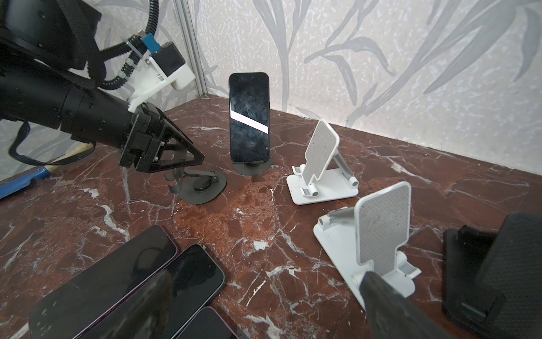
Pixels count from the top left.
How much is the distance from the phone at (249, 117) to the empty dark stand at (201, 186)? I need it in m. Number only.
0.144
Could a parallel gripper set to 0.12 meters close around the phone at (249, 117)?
yes
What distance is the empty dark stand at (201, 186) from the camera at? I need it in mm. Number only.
350
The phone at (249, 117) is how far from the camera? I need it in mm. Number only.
338
